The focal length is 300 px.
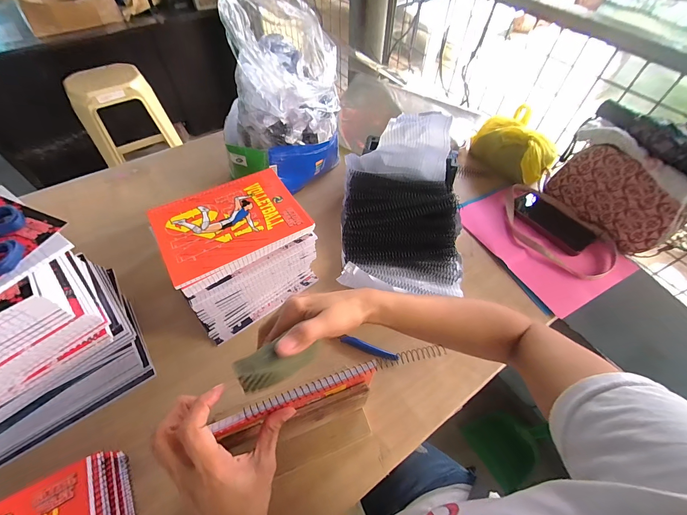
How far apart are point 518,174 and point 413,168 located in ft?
0.819

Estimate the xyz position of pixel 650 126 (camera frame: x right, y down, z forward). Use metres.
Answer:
(0.538, -0.230, 0.531)

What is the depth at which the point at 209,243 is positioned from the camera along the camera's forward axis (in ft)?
1.363

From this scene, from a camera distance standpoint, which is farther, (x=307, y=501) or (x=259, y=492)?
(x=307, y=501)

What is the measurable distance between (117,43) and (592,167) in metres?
2.615

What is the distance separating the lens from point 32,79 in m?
1.688

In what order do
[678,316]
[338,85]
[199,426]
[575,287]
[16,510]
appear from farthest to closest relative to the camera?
[338,85]
[678,316]
[575,287]
[16,510]
[199,426]

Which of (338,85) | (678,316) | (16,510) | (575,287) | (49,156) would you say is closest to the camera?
(16,510)

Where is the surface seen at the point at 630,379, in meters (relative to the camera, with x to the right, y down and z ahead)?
(0.221, 0.094, 0.233)

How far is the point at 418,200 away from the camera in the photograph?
59.4 centimetres

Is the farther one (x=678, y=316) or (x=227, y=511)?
(x=678, y=316)

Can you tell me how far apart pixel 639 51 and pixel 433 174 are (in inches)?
15.81

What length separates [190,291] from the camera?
40.1 centimetres

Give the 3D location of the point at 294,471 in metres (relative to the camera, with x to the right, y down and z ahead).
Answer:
(-0.063, 0.275, 0.389)

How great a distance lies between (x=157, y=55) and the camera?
6.594 feet

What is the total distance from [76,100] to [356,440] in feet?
6.839

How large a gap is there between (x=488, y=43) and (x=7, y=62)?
232.6cm

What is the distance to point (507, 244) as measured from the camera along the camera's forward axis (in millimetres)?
632

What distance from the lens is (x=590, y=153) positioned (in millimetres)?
575

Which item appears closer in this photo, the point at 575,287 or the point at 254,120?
the point at 254,120

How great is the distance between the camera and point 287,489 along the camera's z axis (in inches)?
14.93

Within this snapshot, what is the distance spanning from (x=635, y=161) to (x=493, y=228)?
0.810ft

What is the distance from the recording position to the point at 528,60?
678 mm
